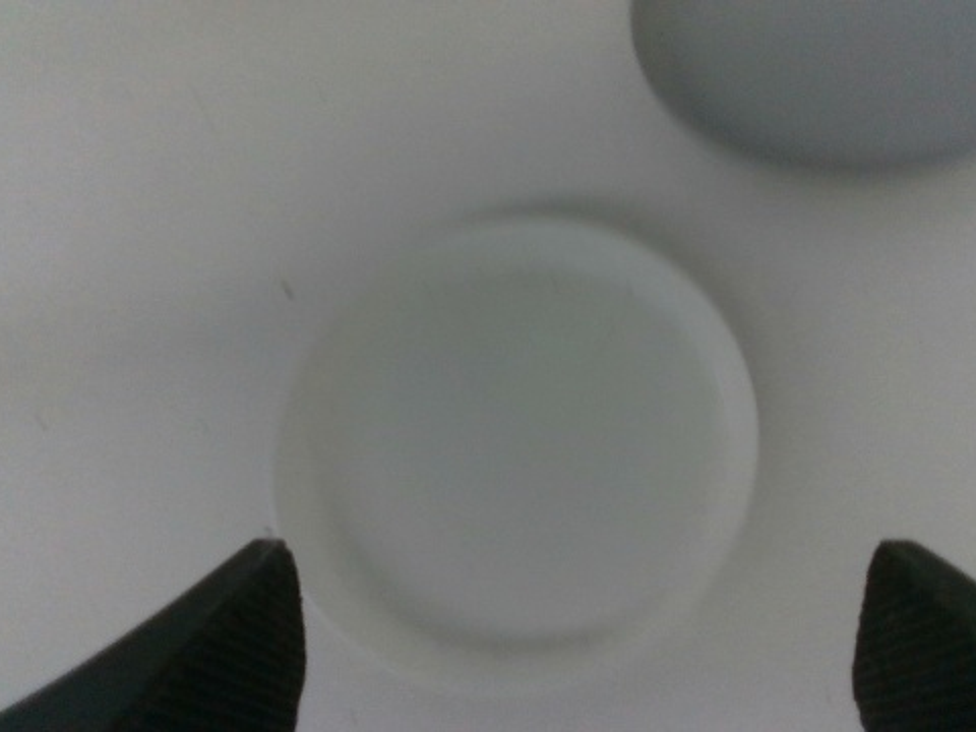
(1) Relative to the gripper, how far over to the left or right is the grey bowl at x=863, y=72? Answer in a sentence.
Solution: The off-center distance of the grey bowl at x=863, y=72 from the gripper centerline is 13.0 cm to the right.
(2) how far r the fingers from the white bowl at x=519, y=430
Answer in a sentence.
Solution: The distance separating the white bowl at x=519, y=430 from the fingertips is 24.2 cm.
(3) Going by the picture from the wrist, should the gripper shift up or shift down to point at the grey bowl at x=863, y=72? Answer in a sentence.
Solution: In my own camera frame, to point at the grey bowl at x=863, y=72 I have to go up.
